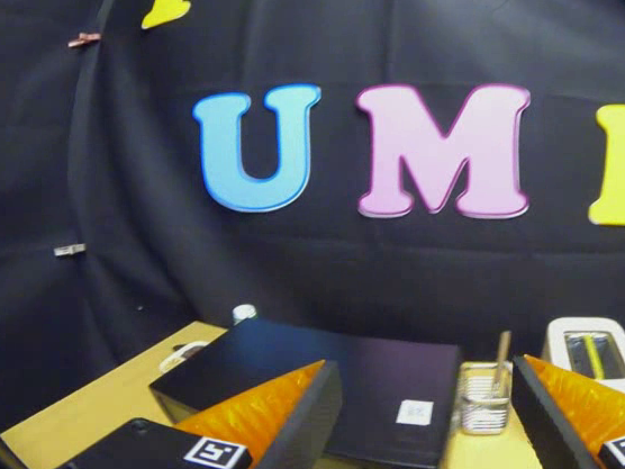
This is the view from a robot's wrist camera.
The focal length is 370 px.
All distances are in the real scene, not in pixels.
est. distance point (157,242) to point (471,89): 796 mm
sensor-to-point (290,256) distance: 778 mm
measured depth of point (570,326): 438 mm
